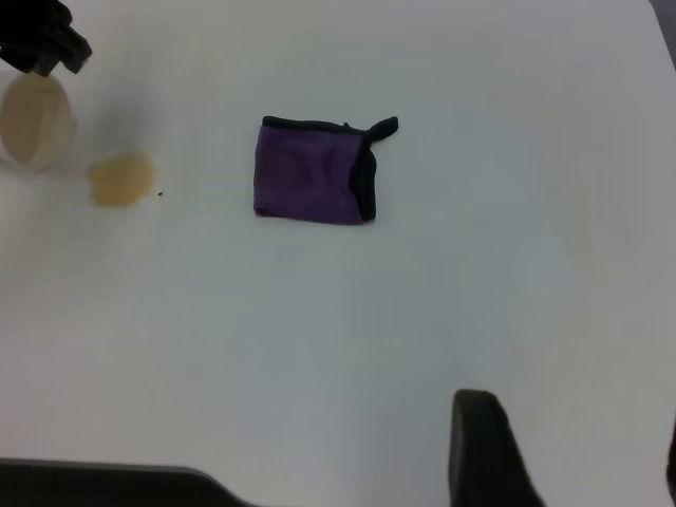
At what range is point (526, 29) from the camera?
2.368 feet

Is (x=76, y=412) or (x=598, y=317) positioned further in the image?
(x=598, y=317)

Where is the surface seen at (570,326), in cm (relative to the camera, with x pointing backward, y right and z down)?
(-53.5, 19.7, 5.6)

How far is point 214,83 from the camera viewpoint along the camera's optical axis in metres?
0.67

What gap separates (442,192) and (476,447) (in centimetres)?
51.8

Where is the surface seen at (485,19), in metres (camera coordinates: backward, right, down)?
(-0.728, 0.172, -0.269)

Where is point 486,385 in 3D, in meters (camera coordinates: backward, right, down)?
(-0.508, 0.121, 0.099)

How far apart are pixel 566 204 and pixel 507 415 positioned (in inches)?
8.52

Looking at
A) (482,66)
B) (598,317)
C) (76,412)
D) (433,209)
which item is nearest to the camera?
(76,412)

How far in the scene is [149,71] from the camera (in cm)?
67.7

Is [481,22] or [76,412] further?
[481,22]

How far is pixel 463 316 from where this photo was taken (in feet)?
1.77

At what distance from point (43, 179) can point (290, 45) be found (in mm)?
290

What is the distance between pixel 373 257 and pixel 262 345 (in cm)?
12.6

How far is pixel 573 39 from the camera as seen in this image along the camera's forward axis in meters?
0.71

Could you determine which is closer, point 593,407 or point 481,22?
point 593,407

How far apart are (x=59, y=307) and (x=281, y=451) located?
221 millimetres

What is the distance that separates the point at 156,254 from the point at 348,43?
12.57 inches

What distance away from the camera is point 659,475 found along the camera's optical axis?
47.5 centimetres

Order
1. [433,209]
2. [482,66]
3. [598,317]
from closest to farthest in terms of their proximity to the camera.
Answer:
[598,317]
[433,209]
[482,66]

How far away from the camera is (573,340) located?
1.737ft

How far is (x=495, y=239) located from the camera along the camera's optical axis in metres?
0.58

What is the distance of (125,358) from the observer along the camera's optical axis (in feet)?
1.69
